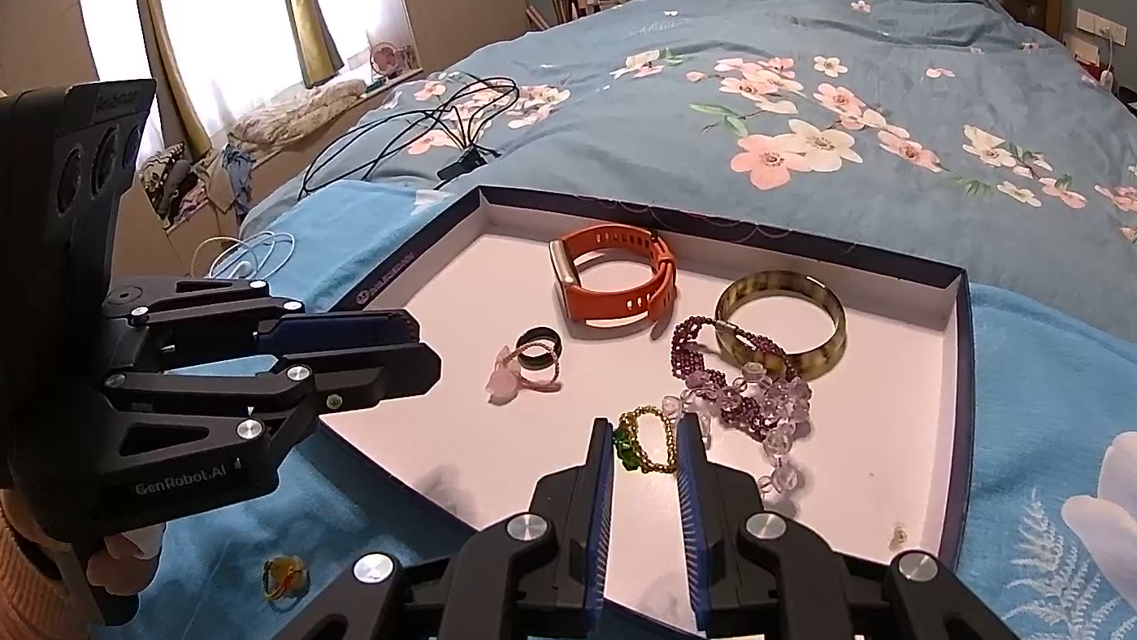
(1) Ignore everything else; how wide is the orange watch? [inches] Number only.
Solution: 2.3
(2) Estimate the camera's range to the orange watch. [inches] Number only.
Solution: 9.2
